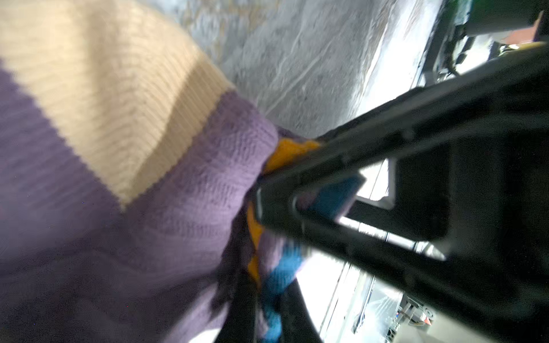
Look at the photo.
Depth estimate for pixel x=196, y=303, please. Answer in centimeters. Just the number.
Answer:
7
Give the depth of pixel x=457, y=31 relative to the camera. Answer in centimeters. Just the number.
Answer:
23
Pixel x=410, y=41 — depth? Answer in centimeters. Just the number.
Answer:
18
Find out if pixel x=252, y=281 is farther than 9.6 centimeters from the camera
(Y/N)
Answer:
N.
